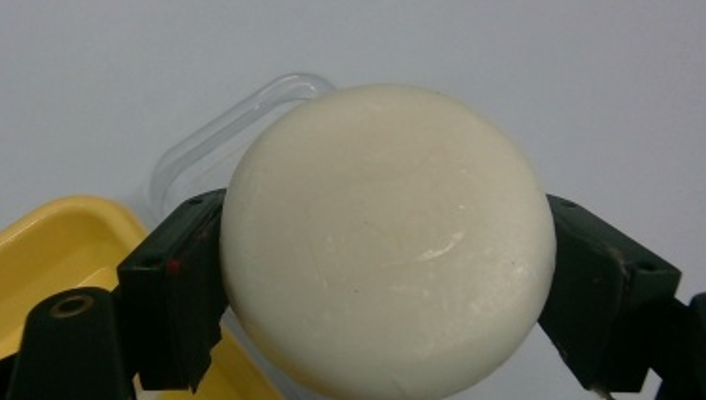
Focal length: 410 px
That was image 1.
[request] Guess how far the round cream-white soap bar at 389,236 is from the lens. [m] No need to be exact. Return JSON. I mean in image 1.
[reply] {"estimate_m": 0.07}
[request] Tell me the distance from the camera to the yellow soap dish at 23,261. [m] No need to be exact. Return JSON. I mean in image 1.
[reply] {"estimate_m": 0.13}
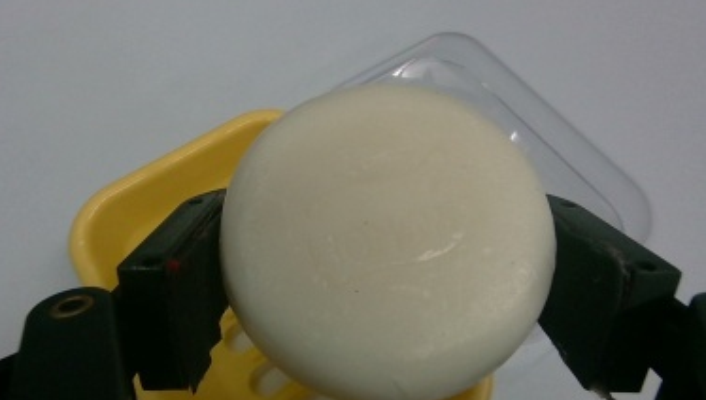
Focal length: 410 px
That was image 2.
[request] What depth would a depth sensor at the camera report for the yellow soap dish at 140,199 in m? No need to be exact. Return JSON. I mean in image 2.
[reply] {"estimate_m": 0.14}
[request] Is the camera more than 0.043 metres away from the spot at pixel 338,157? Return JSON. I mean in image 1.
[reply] {"estimate": true}
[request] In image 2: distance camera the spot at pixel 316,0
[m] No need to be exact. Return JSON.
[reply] {"estimate_m": 0.23}
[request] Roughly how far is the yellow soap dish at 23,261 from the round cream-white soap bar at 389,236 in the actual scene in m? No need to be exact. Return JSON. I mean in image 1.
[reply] {"estimate_m": 0.13}
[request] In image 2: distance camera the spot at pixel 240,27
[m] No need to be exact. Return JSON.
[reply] {"estimate_m": 0.22}
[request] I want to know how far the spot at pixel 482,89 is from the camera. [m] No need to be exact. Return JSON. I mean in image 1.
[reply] {"estimate_m": 0.21}
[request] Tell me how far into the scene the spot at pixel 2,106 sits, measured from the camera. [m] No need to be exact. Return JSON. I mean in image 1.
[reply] {"estimate_m": 0.19}
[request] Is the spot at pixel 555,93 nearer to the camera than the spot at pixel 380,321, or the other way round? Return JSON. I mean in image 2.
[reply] {"estimate": "spot at pixel 380,321"}
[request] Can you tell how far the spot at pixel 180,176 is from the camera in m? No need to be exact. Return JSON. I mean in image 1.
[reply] {"estimate_m": 0.18}
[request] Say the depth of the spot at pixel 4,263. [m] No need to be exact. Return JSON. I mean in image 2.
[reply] {"estimate_m": 0.16}
